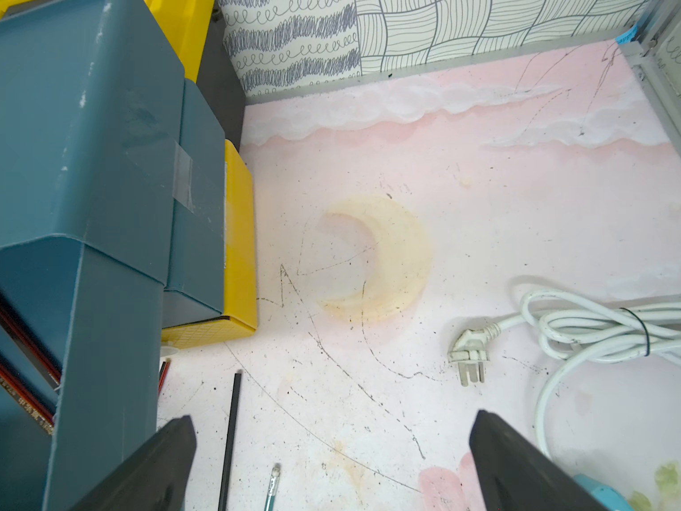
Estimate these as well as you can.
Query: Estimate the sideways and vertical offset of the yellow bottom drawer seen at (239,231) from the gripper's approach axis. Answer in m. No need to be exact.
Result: Left by 0.10 meters and down by 0.03 meters
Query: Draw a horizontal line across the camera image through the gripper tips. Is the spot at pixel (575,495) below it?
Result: Yes
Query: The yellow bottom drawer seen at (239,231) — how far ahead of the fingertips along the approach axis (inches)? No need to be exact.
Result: Roughly 10 inches
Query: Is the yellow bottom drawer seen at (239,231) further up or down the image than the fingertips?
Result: Up
